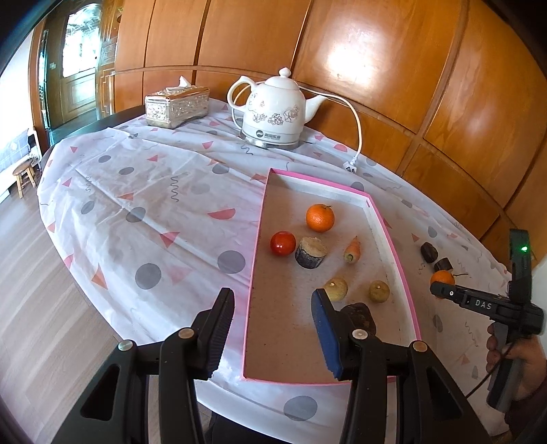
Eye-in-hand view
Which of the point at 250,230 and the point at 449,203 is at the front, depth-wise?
point at 250,230

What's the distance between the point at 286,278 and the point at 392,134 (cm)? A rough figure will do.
49

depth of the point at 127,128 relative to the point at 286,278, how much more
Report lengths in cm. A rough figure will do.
22

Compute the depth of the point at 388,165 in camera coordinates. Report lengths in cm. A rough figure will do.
50

